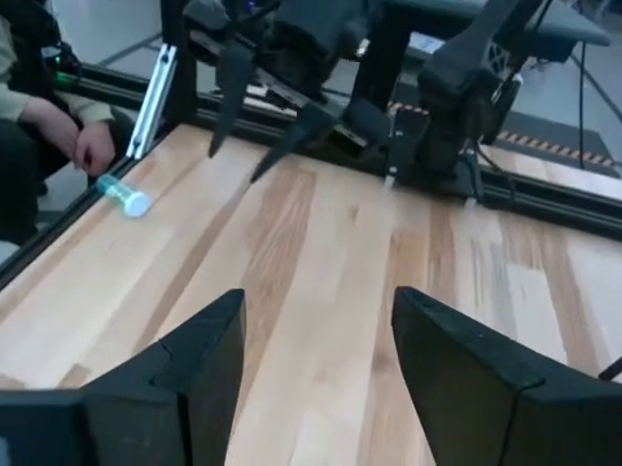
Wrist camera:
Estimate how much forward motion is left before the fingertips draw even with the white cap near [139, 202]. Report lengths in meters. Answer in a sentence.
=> The approach depth from the fingertips to the white cap near [139, 202] is about 0.344 meters.
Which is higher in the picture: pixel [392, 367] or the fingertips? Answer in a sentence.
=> The fingertips are higher in the picture.
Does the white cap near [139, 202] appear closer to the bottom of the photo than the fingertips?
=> No.
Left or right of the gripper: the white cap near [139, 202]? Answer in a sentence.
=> To line up with the white cap near [139, 202], the gripper must shift left.
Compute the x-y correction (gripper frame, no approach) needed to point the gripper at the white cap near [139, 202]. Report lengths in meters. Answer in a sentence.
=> Aligning the claw with the white cap near [139, 202] in the end effector's frame takes 0.168 meters to the left and 0.073 meters down.
